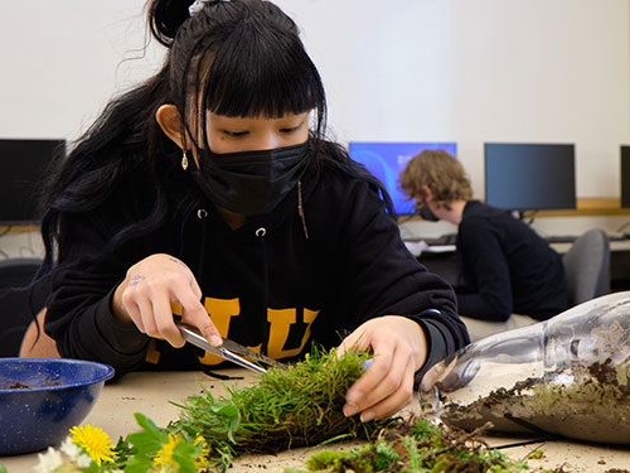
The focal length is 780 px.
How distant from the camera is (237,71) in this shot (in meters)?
1.03

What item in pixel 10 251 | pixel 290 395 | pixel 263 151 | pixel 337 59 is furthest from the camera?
pixel 337 59

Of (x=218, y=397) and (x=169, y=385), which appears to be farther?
(x=169, y=385)

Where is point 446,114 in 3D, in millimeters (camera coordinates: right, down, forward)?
(719, -667, 4246)

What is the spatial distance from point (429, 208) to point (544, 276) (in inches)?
31.9

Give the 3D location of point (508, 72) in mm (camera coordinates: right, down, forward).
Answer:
(1099, -931, 4413)

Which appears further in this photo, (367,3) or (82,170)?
(367,3)

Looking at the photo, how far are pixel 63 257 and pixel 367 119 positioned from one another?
9.69 feet

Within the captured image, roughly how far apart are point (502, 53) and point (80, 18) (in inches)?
90.4

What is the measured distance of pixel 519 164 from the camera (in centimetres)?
418

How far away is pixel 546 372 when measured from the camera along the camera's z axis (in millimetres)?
772

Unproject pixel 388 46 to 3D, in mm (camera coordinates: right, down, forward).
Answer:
(387, -997, 4086)

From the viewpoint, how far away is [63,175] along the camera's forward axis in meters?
1.27

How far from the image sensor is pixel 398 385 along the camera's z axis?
81 cm

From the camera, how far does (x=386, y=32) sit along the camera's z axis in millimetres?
4078

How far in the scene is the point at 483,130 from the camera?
4.35 metres

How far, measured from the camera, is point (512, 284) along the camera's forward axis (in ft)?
9.87

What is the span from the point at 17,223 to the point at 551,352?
2.79 meters

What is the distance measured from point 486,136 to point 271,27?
3437mm

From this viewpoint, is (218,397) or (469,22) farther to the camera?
(469,22)

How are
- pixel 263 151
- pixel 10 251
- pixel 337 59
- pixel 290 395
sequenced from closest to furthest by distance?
pixel 290 395, pixel 263 151, pixel 10 251, pixel 337 59

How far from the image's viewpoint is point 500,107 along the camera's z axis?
4.41 meters

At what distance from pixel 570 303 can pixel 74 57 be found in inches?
91.6
